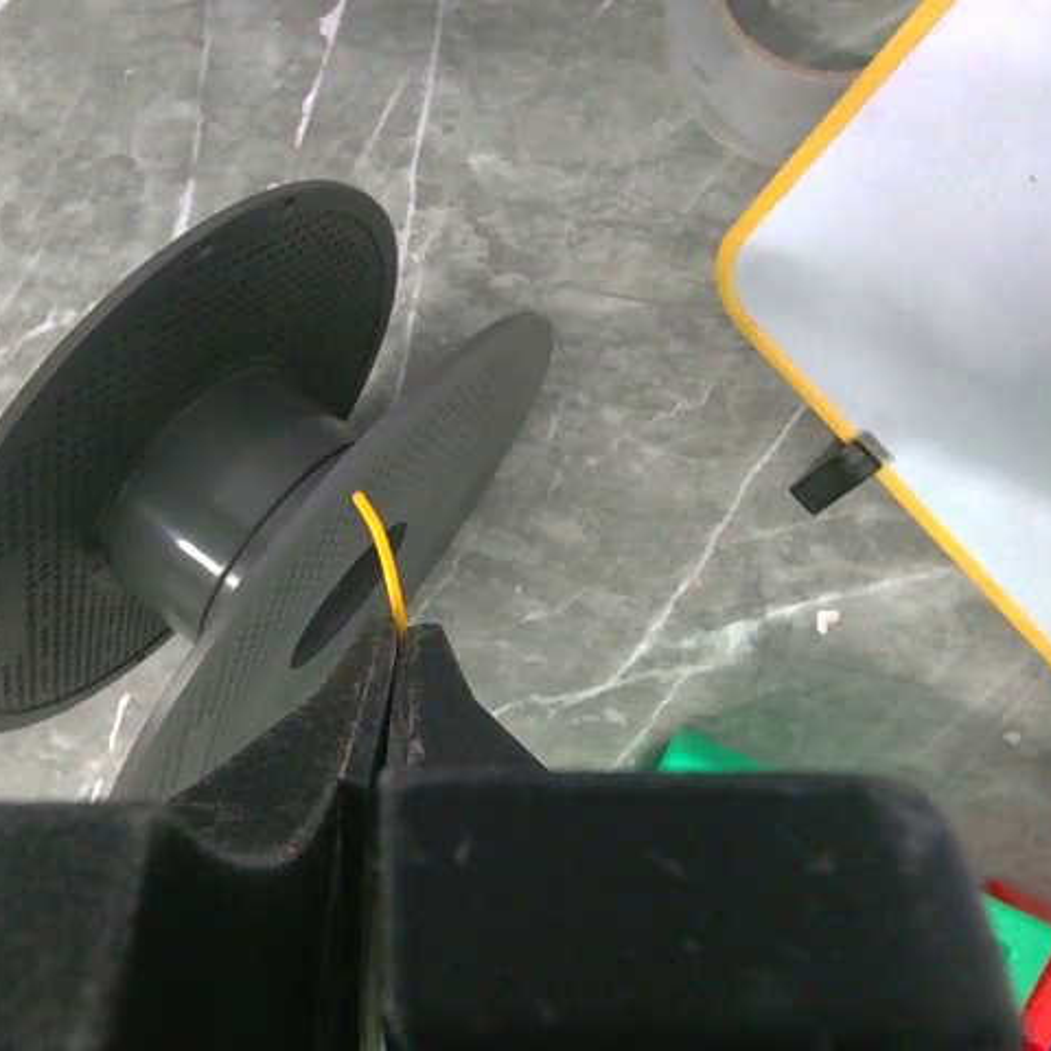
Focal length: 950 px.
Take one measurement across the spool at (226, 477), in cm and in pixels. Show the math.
Real size ≈ 17.9 cm
Endpoints: (68, 706), (393, 239)
Size in pixels = √((393 - 68)² + (706 - 239)²) = 569 px
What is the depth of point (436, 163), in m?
0.380
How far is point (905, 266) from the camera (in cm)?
27.7
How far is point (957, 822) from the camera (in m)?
0.346
